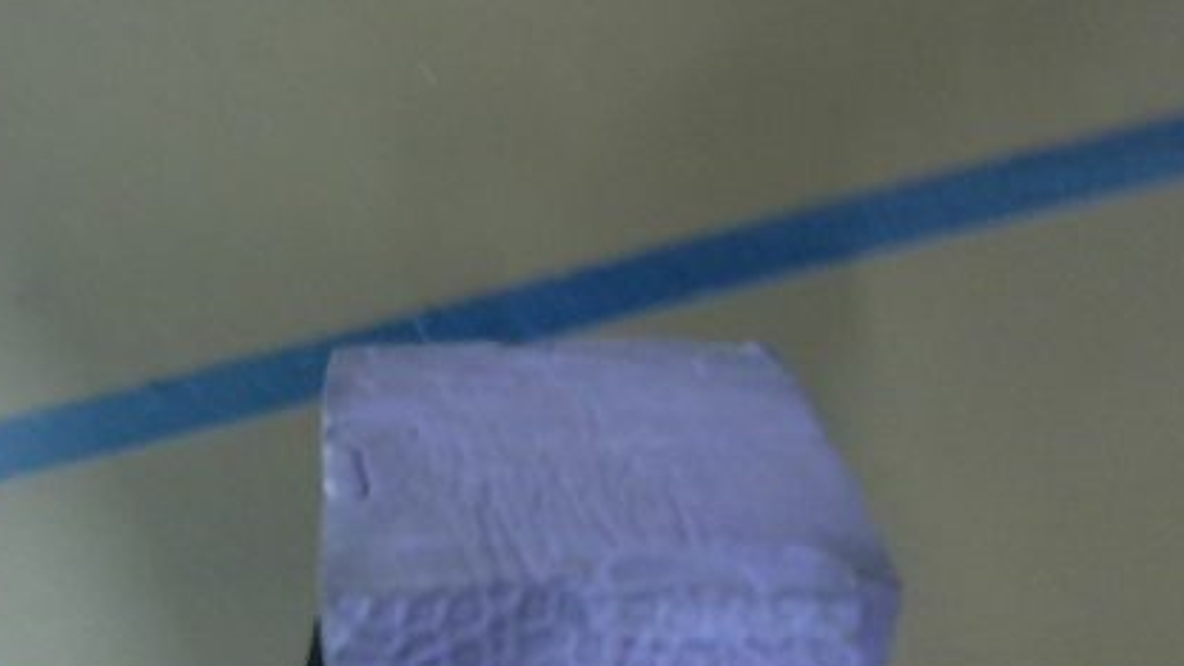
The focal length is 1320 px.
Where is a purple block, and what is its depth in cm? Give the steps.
Location: (613, 590)
Edge pixels: (323, 614), (892, 614)
Size in pixels = 892 - 323 = 569 px
Real size ≈ 5.4 cm
Depth = focal length · real size / size in pixels = 1320 · 5.4 / 569 = 12.5 cm
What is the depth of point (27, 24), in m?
0.20
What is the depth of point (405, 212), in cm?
20.6
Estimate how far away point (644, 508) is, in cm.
13.8
